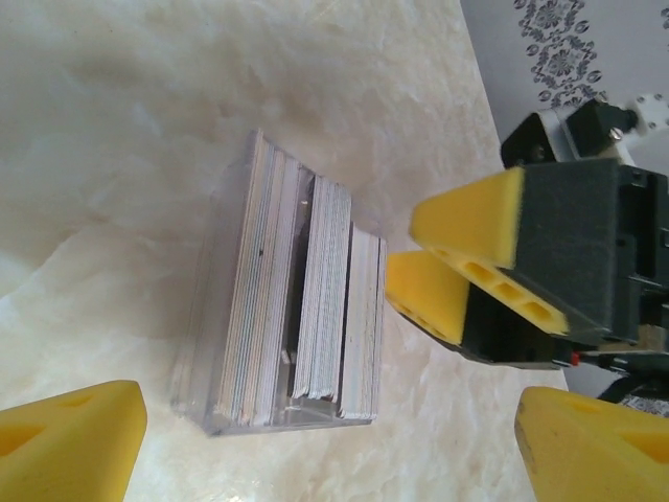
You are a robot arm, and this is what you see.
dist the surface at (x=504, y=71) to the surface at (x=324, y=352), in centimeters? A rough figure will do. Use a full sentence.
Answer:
The real-world distance between the surface at (x=504, y=71) and the surface at (x=324, y=352) is approximately 54 cm.
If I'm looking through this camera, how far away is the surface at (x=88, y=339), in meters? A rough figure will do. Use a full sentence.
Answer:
The camera is separated from the surface at (x=88, y=339) by 0.16 m.
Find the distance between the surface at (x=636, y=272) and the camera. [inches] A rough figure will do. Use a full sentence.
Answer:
In camera coordinates, the surface at (x=636, y=272) has a depth of 5 in.
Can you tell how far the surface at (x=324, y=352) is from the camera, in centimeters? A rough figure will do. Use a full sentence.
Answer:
From where the picture was taken, the surface at (x=324, y=352) is about 15 cm away.
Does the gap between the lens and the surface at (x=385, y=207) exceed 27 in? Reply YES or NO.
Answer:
NO.
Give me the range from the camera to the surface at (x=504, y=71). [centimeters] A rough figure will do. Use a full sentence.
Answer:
Seen from the camera, the surface at (x=504, y=71) lies at a depth of 54 cm.
